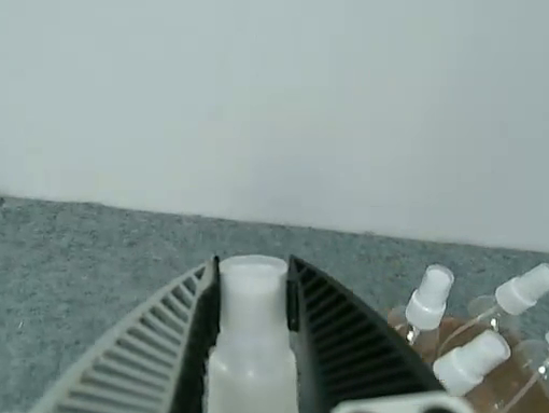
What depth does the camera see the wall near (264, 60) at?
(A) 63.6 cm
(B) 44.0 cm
(B) 44.0 cm
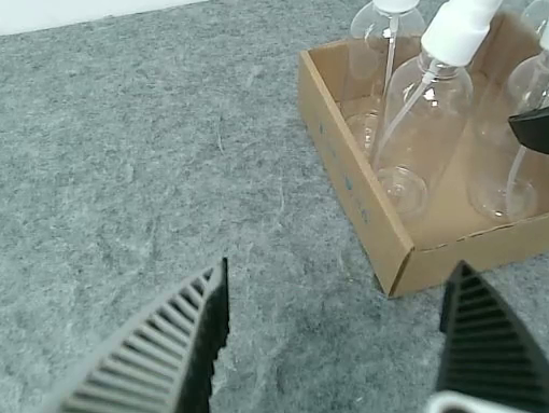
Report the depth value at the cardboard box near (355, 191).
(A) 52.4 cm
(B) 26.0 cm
(B) 26.0 cm
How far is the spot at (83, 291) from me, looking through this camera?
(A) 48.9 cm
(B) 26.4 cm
(B) 26.4 cm
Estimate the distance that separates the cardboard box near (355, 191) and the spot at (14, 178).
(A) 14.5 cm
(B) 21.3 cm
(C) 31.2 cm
(B) 21.3 cm
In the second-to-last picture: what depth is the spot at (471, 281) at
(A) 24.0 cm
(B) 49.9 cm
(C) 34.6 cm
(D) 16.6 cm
(B) 49.9 cm
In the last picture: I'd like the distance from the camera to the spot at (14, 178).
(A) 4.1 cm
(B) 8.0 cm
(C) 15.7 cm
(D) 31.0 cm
(D) 31.0 cm
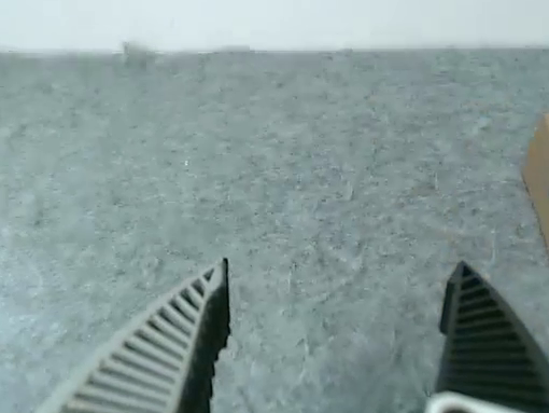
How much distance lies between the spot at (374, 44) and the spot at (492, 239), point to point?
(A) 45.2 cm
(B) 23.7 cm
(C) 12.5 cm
(B) 23.7 cm
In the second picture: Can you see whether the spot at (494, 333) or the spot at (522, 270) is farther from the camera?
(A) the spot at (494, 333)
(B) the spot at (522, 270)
(B) the spot at (522, 270)
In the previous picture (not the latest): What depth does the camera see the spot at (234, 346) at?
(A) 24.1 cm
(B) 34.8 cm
(A) 24.1 cm
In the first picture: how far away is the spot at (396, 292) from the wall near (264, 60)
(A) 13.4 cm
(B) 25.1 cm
(B) 25.1 cm
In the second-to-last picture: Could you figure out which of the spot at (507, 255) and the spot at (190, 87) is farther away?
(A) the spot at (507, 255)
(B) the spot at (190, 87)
(B) the spot at (190, 87)
